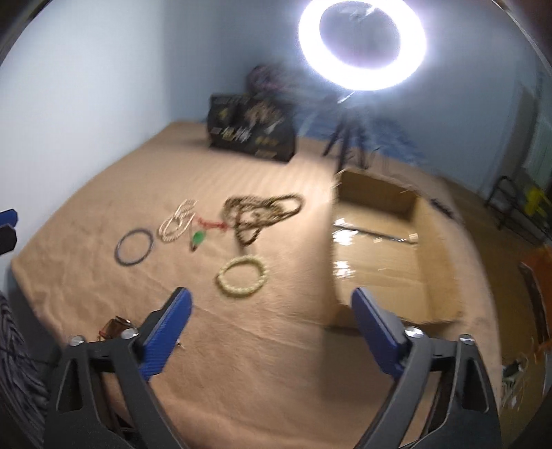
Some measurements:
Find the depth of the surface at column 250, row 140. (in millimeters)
Roughly 482mm.
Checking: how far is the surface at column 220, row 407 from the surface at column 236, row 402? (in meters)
They're about 0.016m apart.
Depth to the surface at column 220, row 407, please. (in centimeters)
14.4cm.
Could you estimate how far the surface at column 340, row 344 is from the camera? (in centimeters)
Somewhere near 19.8cm.
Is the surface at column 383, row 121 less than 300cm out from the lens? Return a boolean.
True
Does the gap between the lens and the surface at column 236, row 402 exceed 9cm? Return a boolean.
True
